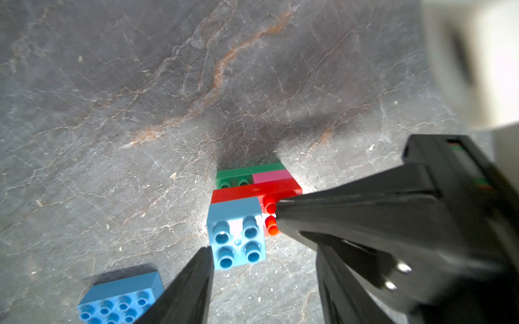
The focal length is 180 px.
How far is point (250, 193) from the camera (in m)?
0.127
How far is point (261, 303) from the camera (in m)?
0.226
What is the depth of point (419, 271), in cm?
7.3
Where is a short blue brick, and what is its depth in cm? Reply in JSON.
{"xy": [235, 223], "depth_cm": 10.3}
